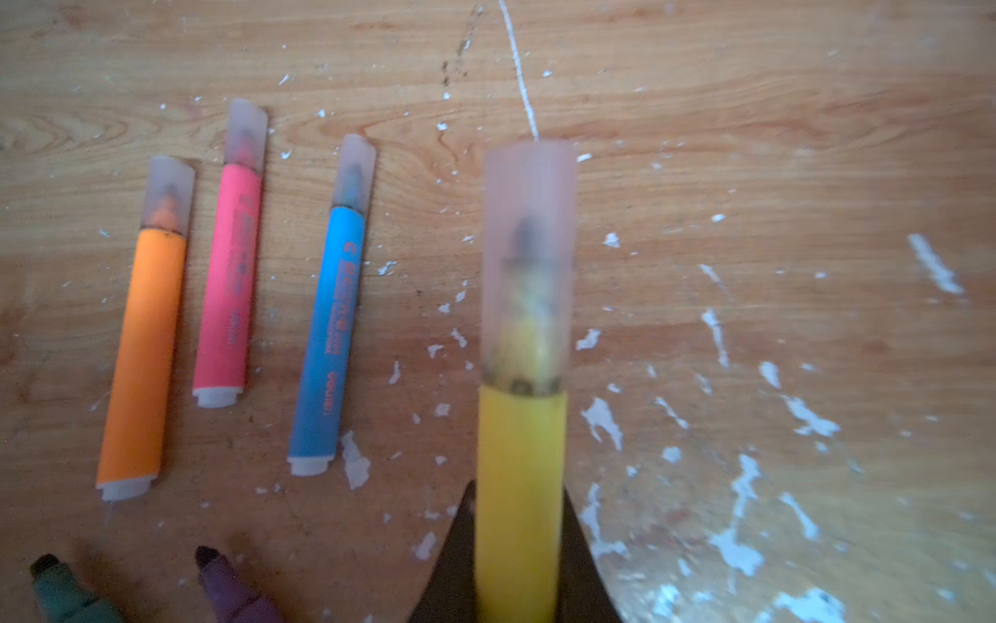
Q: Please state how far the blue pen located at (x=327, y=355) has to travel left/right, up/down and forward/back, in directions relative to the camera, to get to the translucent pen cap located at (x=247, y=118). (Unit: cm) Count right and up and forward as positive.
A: (-5.7, 10.2, 3.6)
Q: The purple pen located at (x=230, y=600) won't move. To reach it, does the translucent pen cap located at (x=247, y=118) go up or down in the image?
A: down
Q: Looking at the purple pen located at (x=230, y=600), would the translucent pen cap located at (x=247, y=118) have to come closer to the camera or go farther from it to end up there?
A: closer
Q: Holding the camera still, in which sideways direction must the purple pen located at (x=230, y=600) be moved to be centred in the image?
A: right
